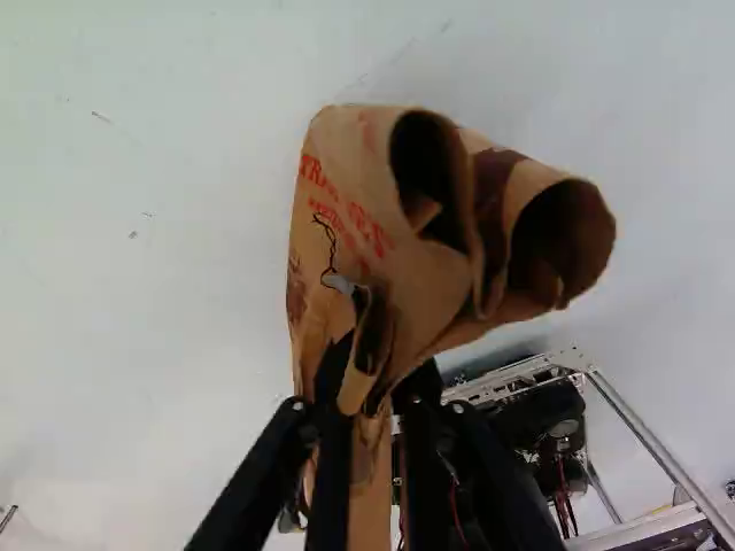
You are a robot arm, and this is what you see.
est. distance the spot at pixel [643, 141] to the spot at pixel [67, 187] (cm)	75.0
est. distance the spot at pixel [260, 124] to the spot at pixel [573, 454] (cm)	75.9
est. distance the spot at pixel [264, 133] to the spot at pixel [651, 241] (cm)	61.2
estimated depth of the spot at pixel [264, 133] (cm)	32.0
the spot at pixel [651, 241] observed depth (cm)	44.6
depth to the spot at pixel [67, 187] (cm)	32.8
